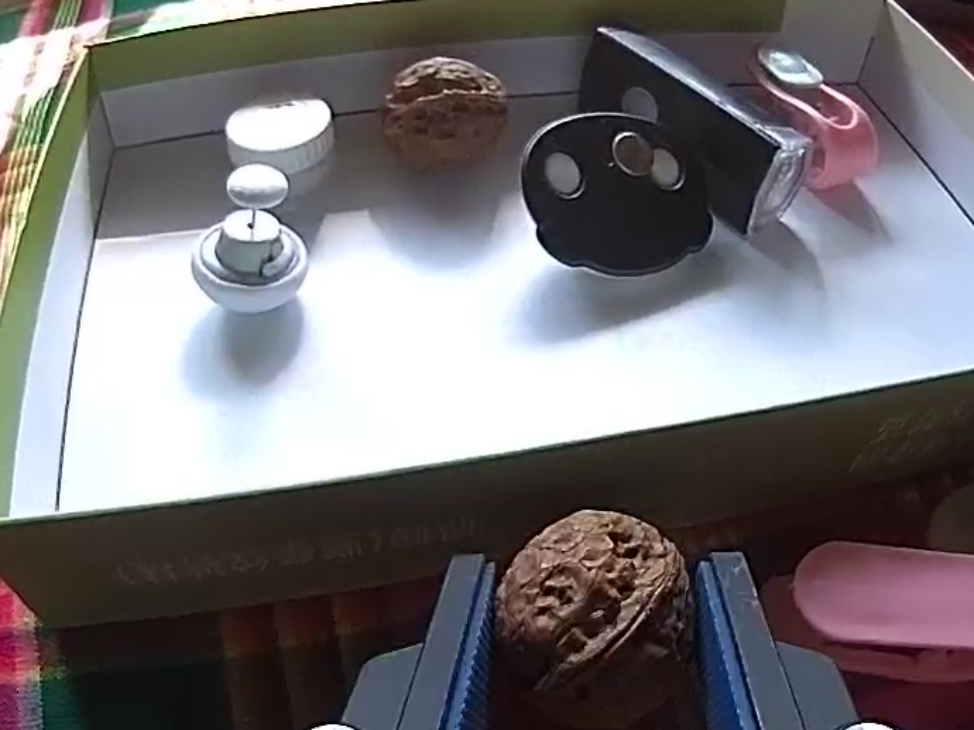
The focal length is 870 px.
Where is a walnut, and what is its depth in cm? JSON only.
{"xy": [445, 113], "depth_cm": 20.4}
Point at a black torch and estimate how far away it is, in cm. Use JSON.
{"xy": [696, 134], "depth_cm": 21.3}
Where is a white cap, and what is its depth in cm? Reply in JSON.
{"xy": [280, 134], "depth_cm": 19.6}
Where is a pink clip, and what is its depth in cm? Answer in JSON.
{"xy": [823, 113], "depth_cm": 23.5}
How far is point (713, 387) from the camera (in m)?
0.185
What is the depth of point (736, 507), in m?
0.159
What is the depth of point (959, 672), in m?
0.140
